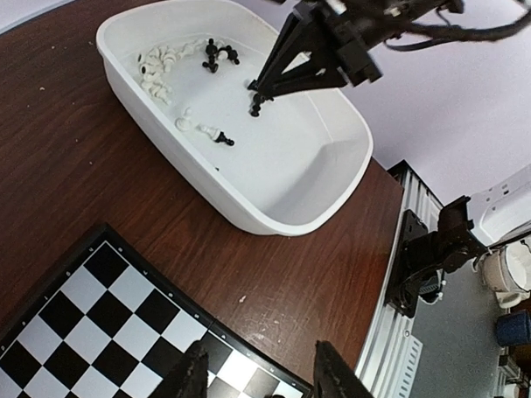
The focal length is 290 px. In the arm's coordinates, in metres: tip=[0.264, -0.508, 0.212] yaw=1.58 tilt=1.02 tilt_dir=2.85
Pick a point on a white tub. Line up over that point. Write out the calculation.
White tub: pixel (298, 159)
Where the gripper would land: (173, 350)
Gap right in the picture ≈ 0.147 m
Gap up in the picture ≈ 0.267 m
Picture right, in the arm's axes = (cos(yaw), sin(yaw)) = (cos(1.58), sin(1.58)) = (-0.009, 1.000)
Picture up, in the arm's axes = (-sin(yaw), cos(yaw)) = (-1.000, -0.009)
Move = gap right × picture right + gap up × picture up = 0.147 × (-0.009, 1.000) + 0.267 × (-1.000, -0.009) = (-0.268, 0.145) m
Goal = tip + move = (0.264, -0.508) + (-0.268, 0.145) = (-0.004, -0.363) m
Distance to move = √((-0.268)² + 0.145²) = 0.305 m
Lined up before the move (within 0.02 m)? 0.305 ≥ 0.02, so no
